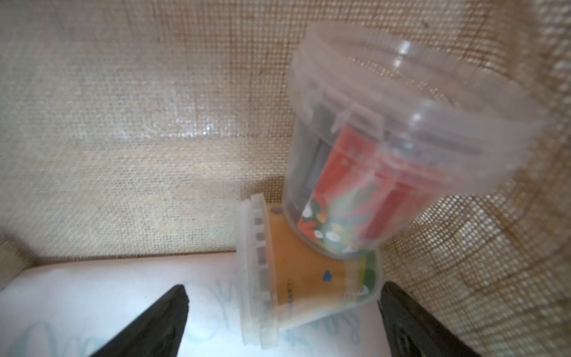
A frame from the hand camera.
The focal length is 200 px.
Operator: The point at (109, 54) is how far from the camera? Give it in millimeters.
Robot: 81 millimeters
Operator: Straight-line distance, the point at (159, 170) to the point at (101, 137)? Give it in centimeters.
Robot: 2.7 centimeters
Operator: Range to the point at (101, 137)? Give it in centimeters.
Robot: 9.4 centimeters
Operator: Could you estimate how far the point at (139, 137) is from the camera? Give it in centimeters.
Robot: 9.7 centimeters
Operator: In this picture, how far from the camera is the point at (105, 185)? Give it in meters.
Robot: 0.107 meters
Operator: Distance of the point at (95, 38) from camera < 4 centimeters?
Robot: nope
